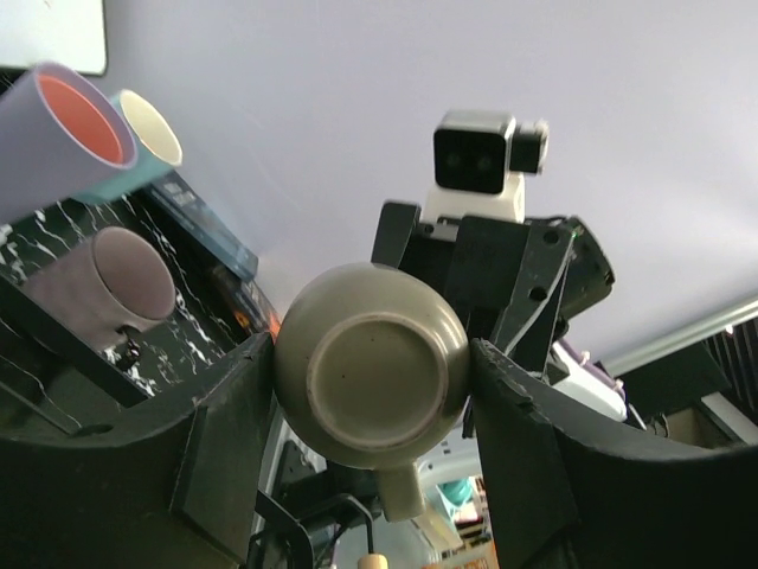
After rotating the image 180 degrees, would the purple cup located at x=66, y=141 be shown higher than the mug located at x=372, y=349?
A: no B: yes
A

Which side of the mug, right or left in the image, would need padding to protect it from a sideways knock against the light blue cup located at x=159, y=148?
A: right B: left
B

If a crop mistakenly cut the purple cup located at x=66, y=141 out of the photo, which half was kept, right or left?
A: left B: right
B

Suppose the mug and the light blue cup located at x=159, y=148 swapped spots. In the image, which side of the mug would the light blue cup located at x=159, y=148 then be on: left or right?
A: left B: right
B

